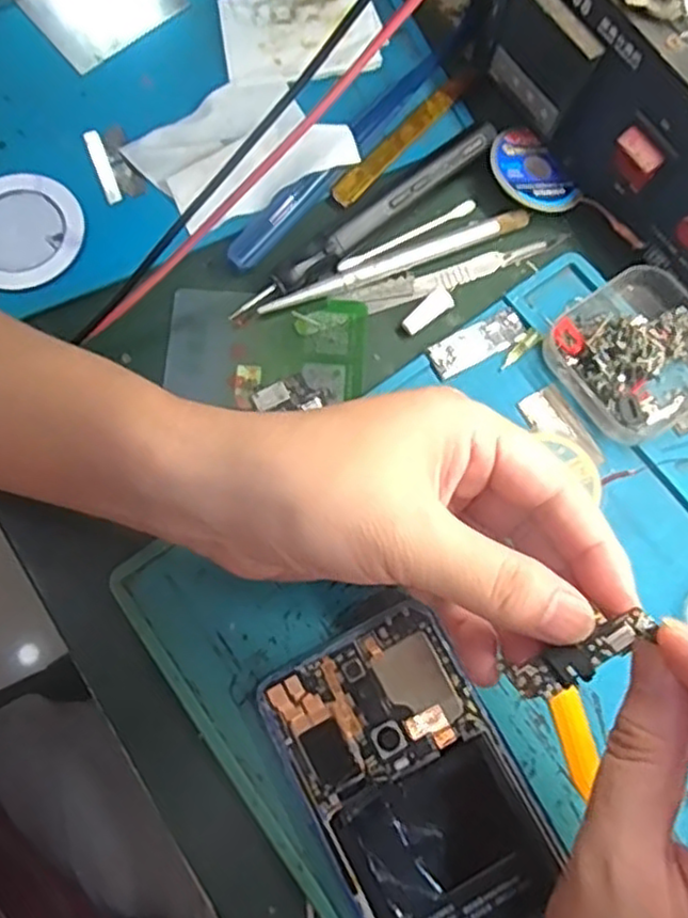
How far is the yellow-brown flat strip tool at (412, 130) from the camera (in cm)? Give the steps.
Edge pixels: (336, 203), (469, 70)
Actual size across the line of sight ≈ 8.8 cm
Apparent size = √((469 − 336)² + (203 − 70)²) = 188 px
Focal length ≈ 720 px
Distance = focal length × actual size / apparent size = 720 × 8.8 / 188 = 33.7 cm
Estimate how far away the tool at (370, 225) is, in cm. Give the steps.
Edge pixels: (238, 319), (496, 130)
Actual size across the line of sight ≈ 14.1 cm
Apparent size = √((496 − 238)² + (319 − 130)²) = 320 px
Distance = focal length × actual size / apparent size = 720 × 14.1 / 320 = 31.7 cm
